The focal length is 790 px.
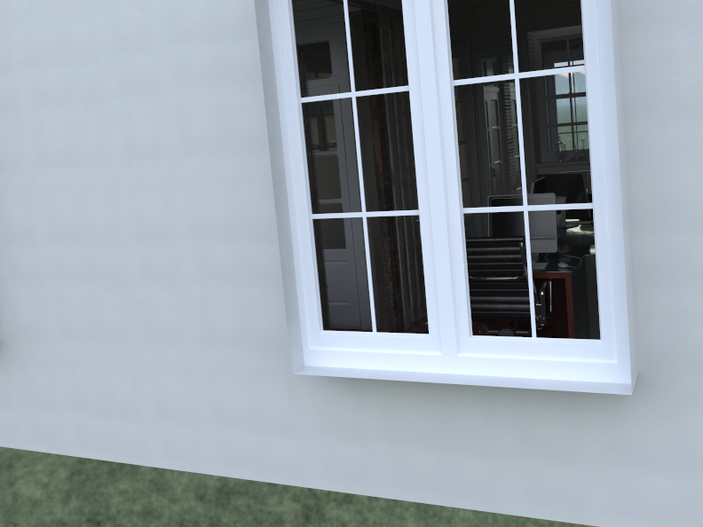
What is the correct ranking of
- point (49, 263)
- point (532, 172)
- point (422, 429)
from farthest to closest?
point (532, 172) > point (49, 263) > point (422, 429)

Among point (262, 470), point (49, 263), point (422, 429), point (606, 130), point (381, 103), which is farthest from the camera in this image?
point (381, 103)

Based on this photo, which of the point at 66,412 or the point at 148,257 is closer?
the point at 148,257

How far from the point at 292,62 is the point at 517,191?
7794mm

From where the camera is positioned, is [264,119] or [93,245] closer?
[264,119]

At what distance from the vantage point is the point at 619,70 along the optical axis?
9.93 ft

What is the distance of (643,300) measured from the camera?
128 inches

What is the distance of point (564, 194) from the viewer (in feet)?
23.3

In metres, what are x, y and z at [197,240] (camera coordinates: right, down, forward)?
(-0.81, -0.12, 4.13)

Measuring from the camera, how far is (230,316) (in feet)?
13.6

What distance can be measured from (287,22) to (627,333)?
1.99 meters

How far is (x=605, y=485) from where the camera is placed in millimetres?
3481

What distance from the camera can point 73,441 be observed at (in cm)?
479

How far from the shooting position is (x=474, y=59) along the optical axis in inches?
346

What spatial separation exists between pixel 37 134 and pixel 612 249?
3207 millimetres

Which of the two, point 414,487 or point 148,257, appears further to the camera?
point 148,257

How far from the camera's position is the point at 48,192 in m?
4.50

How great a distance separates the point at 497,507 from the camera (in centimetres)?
371

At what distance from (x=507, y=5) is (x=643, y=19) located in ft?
18.7

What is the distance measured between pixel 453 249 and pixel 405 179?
365 cm

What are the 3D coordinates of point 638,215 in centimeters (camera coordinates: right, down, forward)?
(116, -20, 320)

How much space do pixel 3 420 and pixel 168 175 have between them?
2.11 meters

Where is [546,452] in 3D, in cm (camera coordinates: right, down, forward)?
(86, 83, 356)
